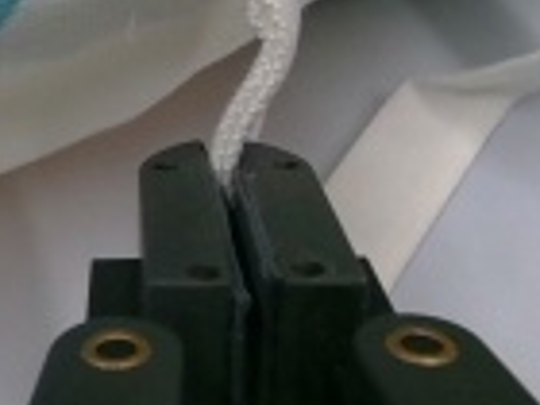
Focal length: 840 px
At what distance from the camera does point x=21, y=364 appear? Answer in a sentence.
Point x=21, y=364 has a depth from the camera of 16.6 cm.
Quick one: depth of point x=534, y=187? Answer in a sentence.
The z-distance from the camera to point x=534, y=187 is 20.3 cm.
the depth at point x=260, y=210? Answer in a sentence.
Point x=260, y=210 lies at roughly 9.2 cm from the camera.
